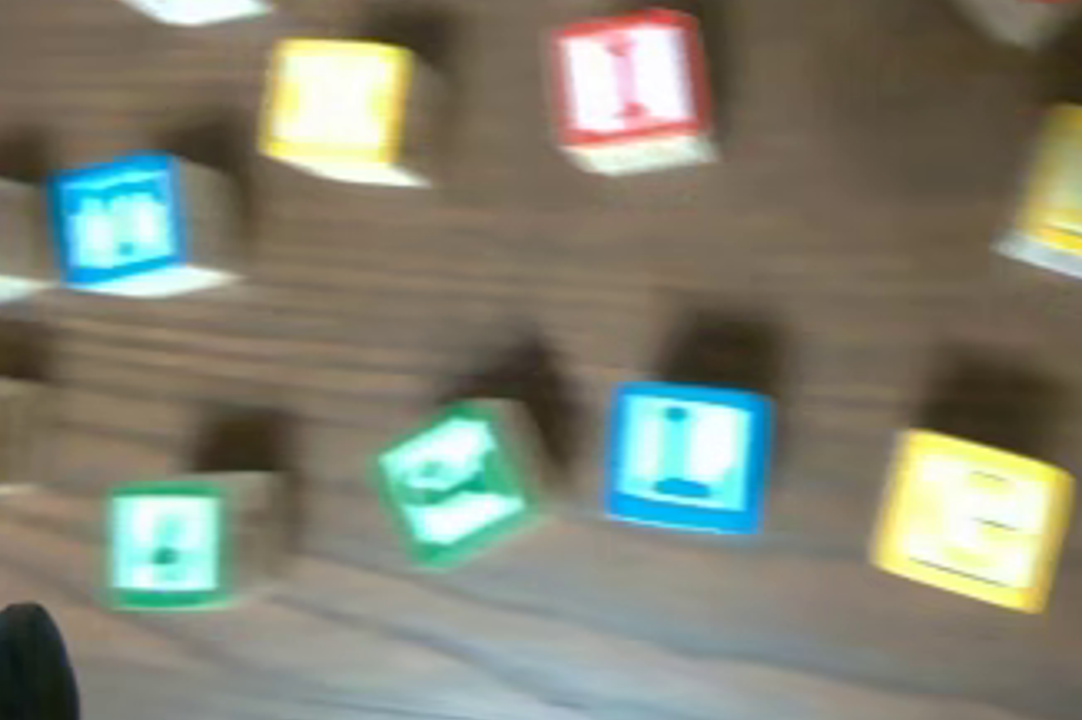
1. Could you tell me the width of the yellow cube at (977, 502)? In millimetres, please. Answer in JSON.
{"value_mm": 34}
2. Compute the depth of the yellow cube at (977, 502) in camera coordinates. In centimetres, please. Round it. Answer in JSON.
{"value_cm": 22}
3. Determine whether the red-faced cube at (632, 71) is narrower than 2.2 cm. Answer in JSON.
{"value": false}
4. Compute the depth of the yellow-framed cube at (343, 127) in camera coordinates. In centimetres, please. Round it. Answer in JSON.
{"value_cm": 26}
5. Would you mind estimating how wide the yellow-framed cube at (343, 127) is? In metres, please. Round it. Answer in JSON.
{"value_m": 0.04}
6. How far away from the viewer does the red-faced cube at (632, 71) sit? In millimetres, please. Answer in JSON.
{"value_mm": 247}
